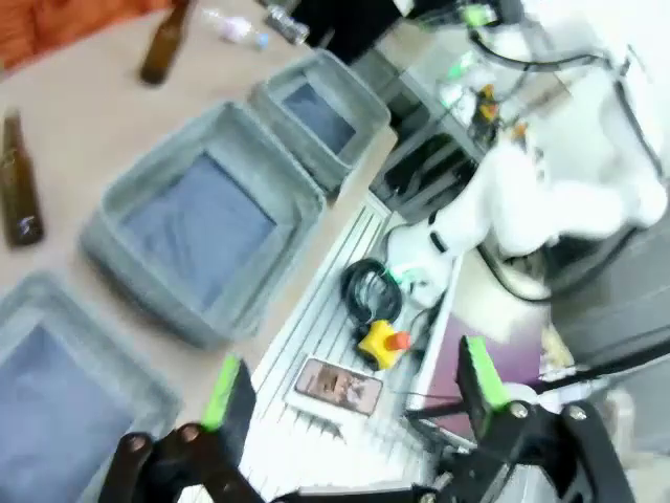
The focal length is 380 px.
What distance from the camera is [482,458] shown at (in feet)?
0.25

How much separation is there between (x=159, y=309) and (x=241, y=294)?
13.7 cm

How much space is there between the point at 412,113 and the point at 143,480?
225.4cm

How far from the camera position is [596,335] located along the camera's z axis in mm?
2443

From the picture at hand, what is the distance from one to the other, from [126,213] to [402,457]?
70.8 centimetres

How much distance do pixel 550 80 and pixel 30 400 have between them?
94.30 inches

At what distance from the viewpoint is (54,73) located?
0.43 m

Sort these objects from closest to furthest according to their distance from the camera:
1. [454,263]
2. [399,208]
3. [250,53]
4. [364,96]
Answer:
[250,53]
[364,96]
[454,263]
[399,208]

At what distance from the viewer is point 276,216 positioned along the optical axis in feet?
1.94

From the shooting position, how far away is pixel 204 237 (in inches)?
19.86

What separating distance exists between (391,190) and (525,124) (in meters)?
0.88

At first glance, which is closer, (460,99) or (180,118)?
(180,118)

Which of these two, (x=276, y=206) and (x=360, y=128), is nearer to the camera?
(x=276, y=206)

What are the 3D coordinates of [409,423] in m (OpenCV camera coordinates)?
(0.164, 0.372, 0.786)

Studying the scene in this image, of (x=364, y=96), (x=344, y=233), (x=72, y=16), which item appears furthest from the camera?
(x=344, y=233)

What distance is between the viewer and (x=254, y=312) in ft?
1.42

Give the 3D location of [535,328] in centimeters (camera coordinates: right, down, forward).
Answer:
(59.2, 21.1, 101.1)

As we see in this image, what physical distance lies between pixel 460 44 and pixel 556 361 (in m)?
2.15

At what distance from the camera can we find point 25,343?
307mm

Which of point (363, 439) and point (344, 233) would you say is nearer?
point (363, 439)

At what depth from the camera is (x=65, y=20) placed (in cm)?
45.8

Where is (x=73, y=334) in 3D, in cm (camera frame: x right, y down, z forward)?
(-29.0, 8.5, 34.3)

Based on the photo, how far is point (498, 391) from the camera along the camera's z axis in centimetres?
10.2
